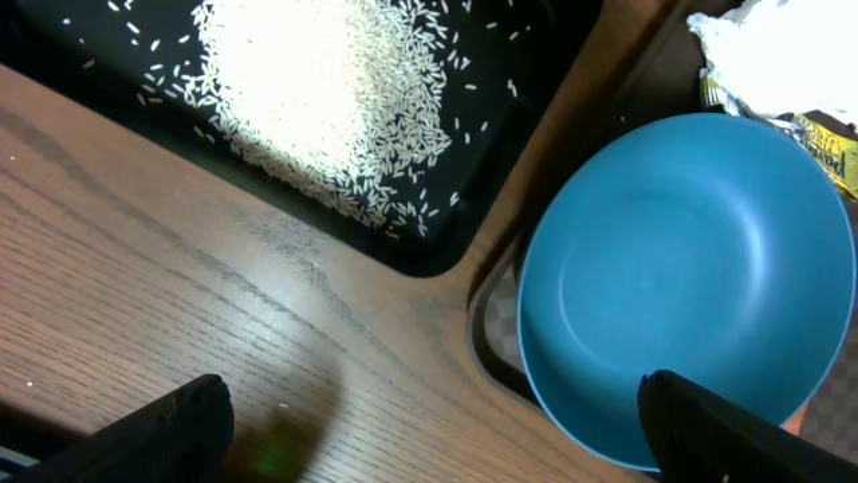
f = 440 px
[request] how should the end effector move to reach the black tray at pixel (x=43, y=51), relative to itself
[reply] left: 7.8 in / up: 2.5 in / forward: 6.6 in
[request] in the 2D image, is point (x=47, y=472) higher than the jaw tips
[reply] no
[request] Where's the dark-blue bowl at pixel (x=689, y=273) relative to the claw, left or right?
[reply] right
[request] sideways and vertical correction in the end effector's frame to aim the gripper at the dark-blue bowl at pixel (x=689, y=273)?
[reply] right: 6.7 in / down: 2.8 in
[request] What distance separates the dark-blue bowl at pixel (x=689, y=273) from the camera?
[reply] roughly 11.2 in
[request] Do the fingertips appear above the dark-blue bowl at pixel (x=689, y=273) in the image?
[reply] no
